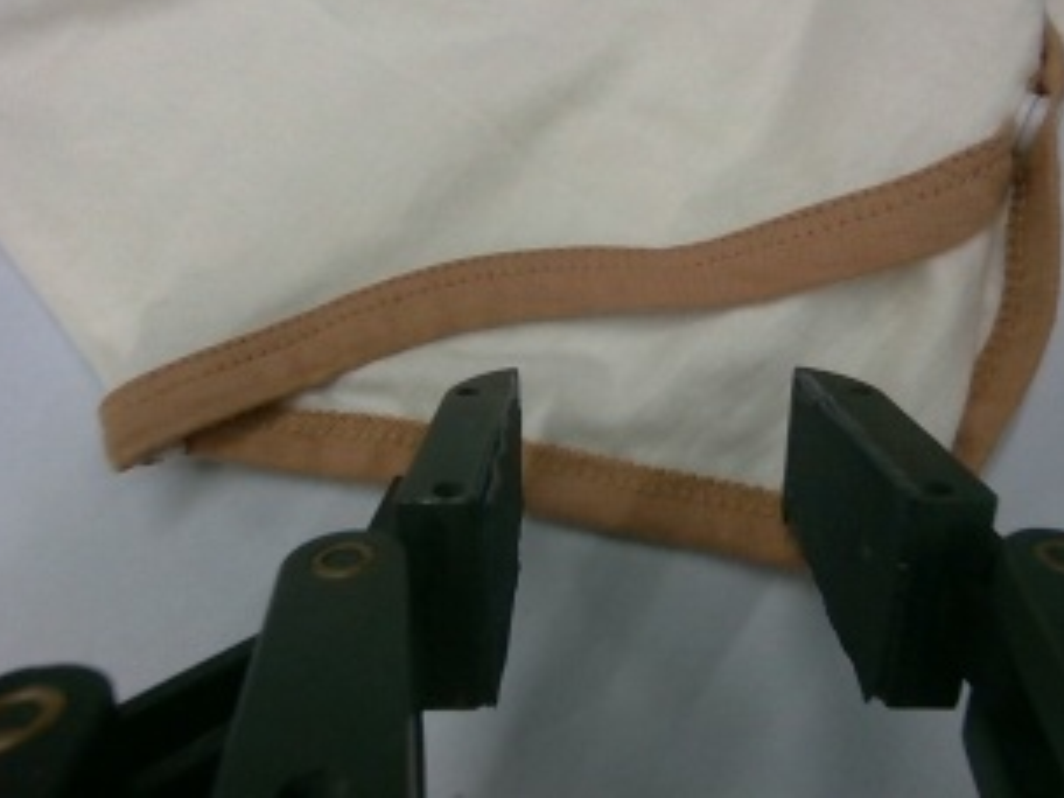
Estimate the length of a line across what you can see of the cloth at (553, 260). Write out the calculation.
Real span ≈ 18.1 cm
Edges: (15, 260), (1055, 260)
Span in the image = 1055 - 15 = 1040 px
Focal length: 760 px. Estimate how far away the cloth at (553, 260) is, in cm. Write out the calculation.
Distance = focal length * real span / span in the image = 760 * 18.1 / 1040 = 13.2 cm
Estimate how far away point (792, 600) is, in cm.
11.0
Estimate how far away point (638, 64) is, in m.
0.14
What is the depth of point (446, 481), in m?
0.07
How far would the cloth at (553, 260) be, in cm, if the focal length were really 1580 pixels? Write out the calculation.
Distance = focal length * real span / span in the image = 1580 * 18.1 / 1040 = 27.5 cm
